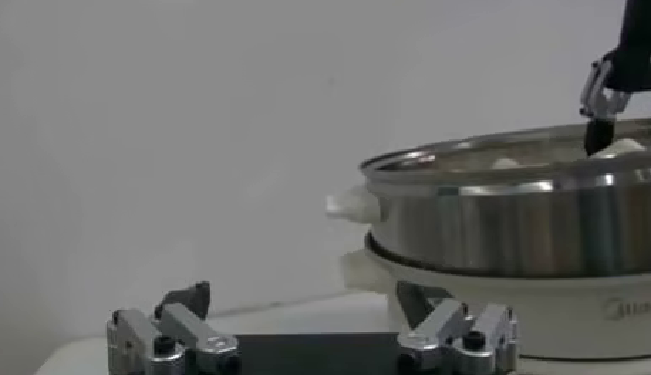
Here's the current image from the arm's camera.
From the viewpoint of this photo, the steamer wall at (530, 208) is 12.0 inches away.
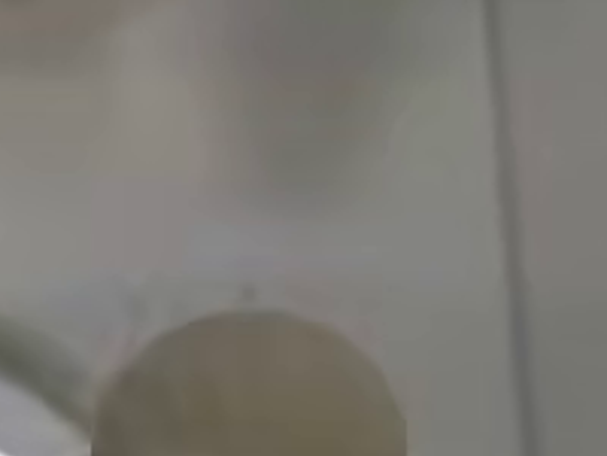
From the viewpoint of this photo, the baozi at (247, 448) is 8.9 inches away.
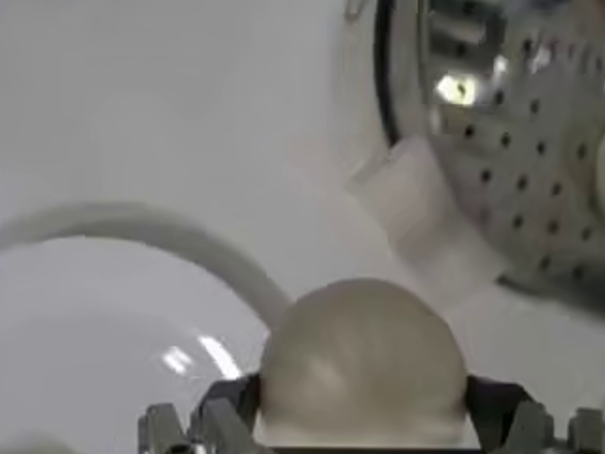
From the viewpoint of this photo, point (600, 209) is 14.8 inches away.
